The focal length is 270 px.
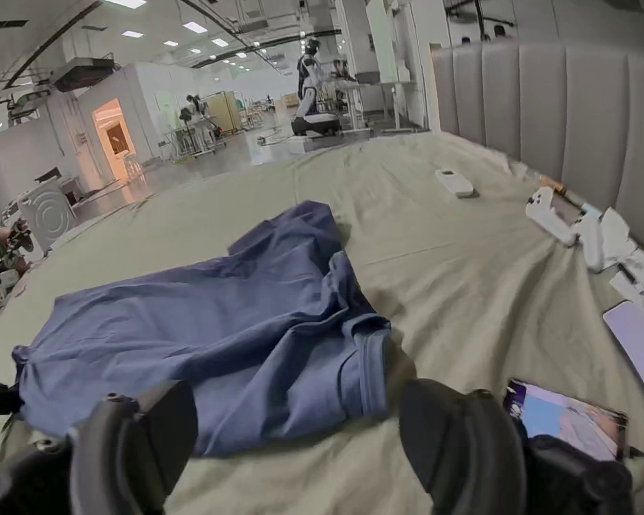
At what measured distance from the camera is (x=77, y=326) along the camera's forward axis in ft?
1.087

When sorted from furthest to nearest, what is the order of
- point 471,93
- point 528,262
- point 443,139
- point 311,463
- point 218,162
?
point 218,162 → point 443,139 → point 471,93 → point 528,262 → point 311,463

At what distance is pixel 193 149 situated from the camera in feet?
17.780

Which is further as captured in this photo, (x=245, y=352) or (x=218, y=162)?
(x=218, y=162)

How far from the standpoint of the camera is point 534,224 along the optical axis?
37.0 centimetres

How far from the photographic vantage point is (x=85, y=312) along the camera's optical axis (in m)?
0.360

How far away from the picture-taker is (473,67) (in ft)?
2.004

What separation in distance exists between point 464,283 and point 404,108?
4.416 meters

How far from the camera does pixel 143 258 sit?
0.495m

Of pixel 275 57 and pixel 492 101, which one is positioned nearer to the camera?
pixel 492 101

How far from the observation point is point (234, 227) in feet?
1.750

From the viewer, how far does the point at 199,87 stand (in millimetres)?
5741

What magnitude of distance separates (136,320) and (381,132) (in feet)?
12.572

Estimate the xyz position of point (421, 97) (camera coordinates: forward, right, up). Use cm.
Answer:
(295.3, 132.4, 205.0)

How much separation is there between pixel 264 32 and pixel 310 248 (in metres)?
7.927

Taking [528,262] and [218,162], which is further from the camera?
[218,162]

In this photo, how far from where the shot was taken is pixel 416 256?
0.358m

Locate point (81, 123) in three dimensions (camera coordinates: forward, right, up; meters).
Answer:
(4.750, -6.472, 3.811)

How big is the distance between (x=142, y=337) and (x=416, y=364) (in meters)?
0.338

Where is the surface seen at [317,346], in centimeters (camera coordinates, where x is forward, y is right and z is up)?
(24.0, -0.3, -8.2)

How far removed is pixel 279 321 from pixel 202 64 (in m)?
8.122

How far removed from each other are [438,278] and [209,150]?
19.351 ft

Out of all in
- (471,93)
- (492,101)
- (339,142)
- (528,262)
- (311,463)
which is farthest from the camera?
(339,142)
